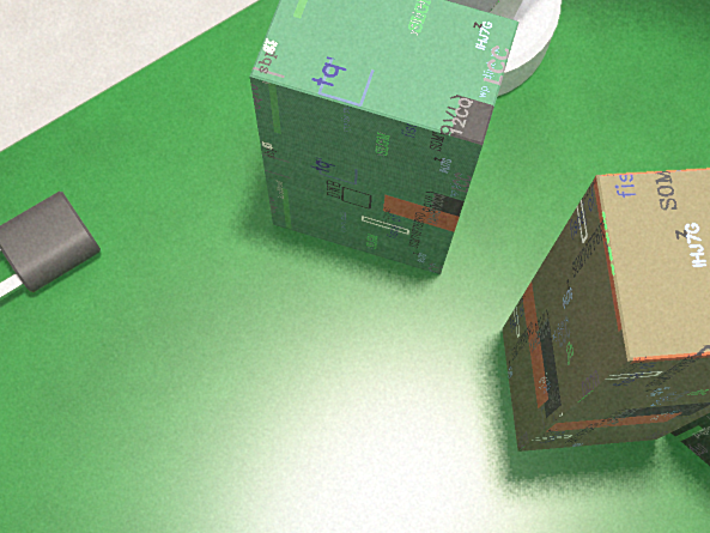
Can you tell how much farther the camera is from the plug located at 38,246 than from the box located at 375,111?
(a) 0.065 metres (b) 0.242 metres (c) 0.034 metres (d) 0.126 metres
(d) 0.126 metres
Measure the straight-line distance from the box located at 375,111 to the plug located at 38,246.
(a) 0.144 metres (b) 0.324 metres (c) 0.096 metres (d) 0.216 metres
(d) 0.216 metres
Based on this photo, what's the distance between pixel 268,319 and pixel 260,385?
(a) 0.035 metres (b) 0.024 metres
(a) 0.035 metres
